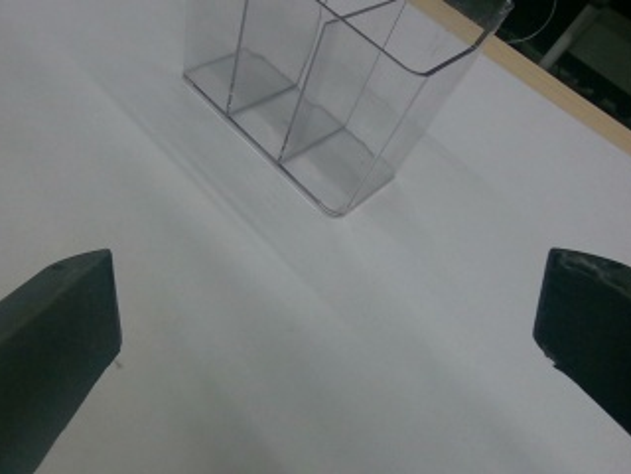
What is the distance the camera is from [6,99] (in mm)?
195

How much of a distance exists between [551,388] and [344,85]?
162 mm

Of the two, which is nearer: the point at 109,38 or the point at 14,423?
the point at 14,423

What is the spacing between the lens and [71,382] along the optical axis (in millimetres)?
70

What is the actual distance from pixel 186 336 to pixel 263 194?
0.264 feet

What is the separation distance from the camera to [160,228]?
0.599ft

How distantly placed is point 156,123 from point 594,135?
0.32 metres

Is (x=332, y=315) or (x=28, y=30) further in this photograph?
(x=28, y=30)

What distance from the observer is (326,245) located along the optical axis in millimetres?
205

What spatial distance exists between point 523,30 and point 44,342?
199.7cm

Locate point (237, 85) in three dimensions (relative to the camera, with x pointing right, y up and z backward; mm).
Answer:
(-39, 75, -209)

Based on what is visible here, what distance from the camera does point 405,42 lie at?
19.9 centimetres

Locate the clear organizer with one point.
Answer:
[342,89]

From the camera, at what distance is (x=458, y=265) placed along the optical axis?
22.4cm

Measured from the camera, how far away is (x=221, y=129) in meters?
0.23

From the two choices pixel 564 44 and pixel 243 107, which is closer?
pixel 243 107

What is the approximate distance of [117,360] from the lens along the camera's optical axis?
0.485ft

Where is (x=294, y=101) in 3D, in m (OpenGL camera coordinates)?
(-0.009, 0.059, -0.188)
